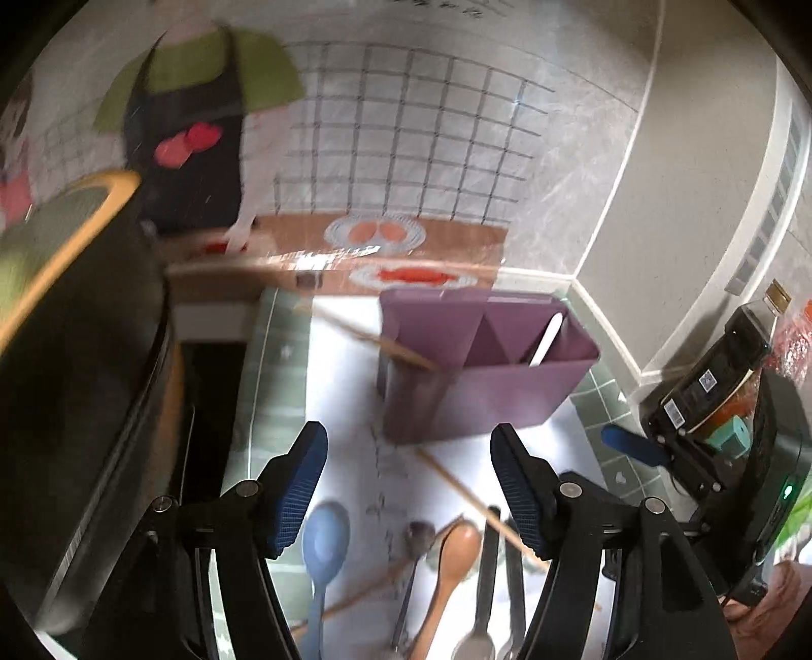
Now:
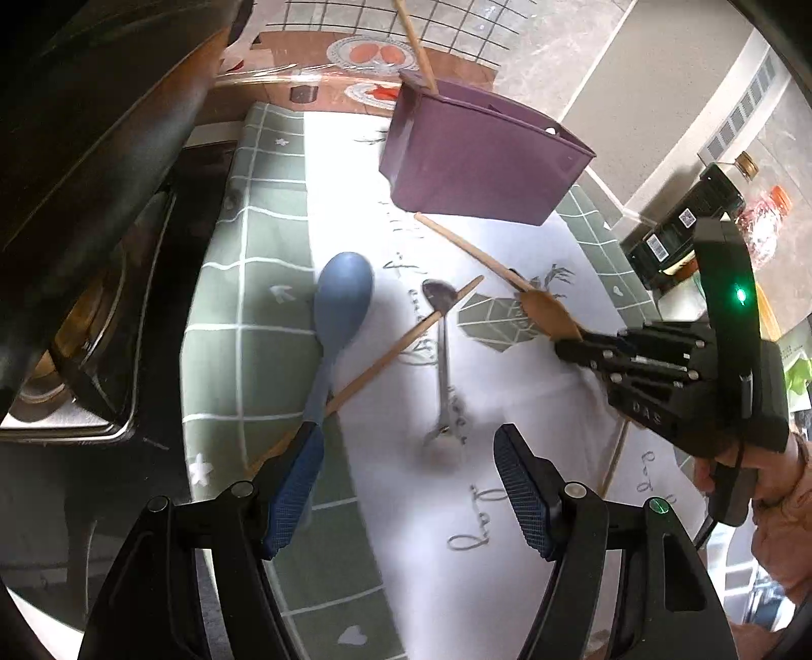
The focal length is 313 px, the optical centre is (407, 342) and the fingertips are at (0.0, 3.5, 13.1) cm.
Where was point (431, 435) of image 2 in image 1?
[382, 650]
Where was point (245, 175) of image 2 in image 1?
[250, 403]
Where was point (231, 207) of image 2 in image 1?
[239, 438]
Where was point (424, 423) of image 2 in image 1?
[379, 645]
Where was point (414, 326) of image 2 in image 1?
[385, 568]
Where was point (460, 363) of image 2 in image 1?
[421, 598]
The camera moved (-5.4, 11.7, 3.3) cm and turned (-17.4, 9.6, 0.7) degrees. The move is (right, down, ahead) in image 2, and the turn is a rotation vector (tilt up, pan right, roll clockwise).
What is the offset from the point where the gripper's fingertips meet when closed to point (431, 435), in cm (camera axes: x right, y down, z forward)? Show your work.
In image 1: (382, 650)
Lens distortion: large, but it has little effect on this depth
Without the rotation = (382, 650) rotated by (17.4, -9.6, -0.7) degrees = (341, 507)
Shift in x = 341 - 431 = -90 px
Pixels from centre = 341 - 407 = -66 px
Depth = (focal length * move right - pixels from centre * move ahead) / shift = (313 * (-5.4) - (-66) * 3.3) / (-90) = (-1690.2 - (-217.8)) / (-90) = -1472.4 / (-90) = 16.4 cm
Right of the camera ≈ 1.3 cm
Down from the camera ≈ 5.0 cm
From the fingertips = (right, down, depth) - fingertips = (1.3, 5.0, 16.4) - (0.0, 3.5, 13.1) = (1.3, 1.5, 3.3) cm
Would closing now pinch that exact spot? no
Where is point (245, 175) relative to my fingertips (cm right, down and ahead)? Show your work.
In image 1: (250, 403)
Lens distortion: too large to triangulate
Estimated depth ≈ 20.0 cm
Right of the camera ≈ -13.0 cm
Down from the camera ≈ -13.4 cm
From the fingertips = (right, down, depth) - fingertips = (-13.0, -13.4, 20.0) - (0.0, 3.5, 13.1) = (-13.0, -16.9, 6.9) cm
Would closing now pinch that exact spot? no
